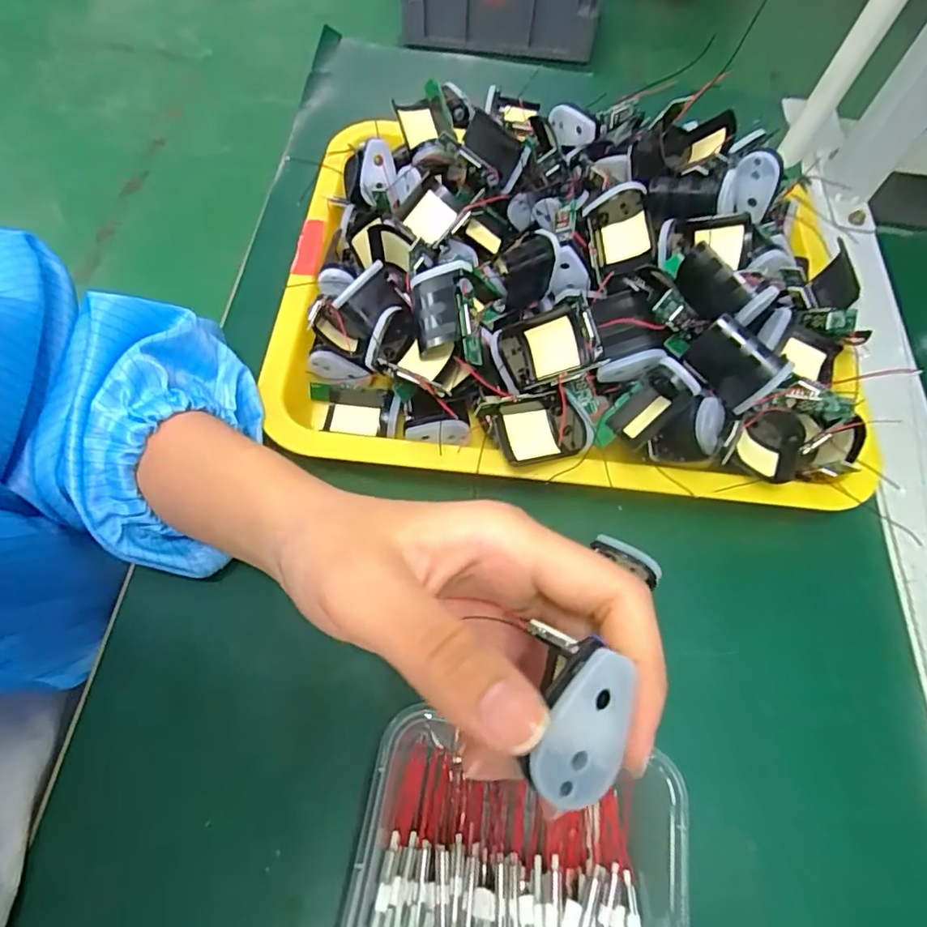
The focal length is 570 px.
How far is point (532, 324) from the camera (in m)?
0.280
